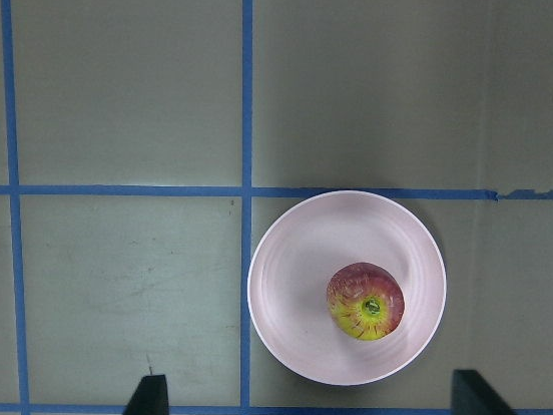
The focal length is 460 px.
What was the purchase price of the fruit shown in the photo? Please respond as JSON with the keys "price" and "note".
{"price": null, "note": "The purchase price cannot be determined from the photo."}

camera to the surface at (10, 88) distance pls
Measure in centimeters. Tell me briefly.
46.7 centimeters or so.

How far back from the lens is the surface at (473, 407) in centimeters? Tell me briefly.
Close to 13.1 centimeters.

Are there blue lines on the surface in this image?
Yes, blue lines run across the surface.

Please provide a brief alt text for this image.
Apple on a pink dish, seen from above

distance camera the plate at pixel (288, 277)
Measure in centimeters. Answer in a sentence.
It's 48.4 centimeters away.

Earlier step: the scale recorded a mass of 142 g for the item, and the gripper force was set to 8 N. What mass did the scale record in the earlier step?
142 g

